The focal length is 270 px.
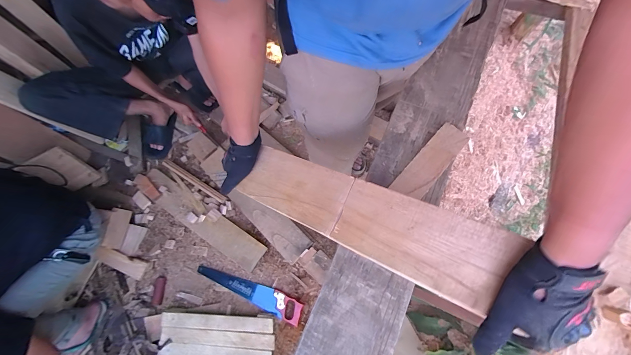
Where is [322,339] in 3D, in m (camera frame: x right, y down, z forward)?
(0.013, 0.290, 0.489)

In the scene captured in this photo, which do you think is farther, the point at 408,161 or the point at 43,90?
the point at 43,90

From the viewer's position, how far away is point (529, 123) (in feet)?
5.709

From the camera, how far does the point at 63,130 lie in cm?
124.9

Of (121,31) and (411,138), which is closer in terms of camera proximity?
(411,138)

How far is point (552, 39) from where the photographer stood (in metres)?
1.797

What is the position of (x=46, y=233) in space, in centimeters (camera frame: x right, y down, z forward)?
(-90.3, 18.6, 91.6)

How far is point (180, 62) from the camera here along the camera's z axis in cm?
122.2

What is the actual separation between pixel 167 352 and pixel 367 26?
1.263 meters

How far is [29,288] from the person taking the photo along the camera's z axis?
0.829 m

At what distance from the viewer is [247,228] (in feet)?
3.895

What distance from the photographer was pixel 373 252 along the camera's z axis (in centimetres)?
43.6

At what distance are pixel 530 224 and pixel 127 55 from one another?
221.9 cm

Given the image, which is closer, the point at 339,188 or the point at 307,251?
the point at 339,188

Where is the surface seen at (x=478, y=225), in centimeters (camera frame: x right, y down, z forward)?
(23.4, 6.9, 39.3)

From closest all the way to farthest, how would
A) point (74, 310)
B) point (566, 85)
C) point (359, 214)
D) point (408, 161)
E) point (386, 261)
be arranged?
1. point (386, 261)
2. point (359, 214)
3. point (408, 161)
4. point (566, 85)
5. point (74, 310)

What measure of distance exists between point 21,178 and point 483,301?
153.7 centimetres

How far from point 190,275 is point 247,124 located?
0.910 meters

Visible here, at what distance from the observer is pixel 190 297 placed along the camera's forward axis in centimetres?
112.9

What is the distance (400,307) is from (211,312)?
87.5 cm

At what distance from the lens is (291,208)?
0.534 meters

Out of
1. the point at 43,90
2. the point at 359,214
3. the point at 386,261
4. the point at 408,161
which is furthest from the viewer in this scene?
the point at 43,90

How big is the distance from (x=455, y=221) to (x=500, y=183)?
1.509 metres
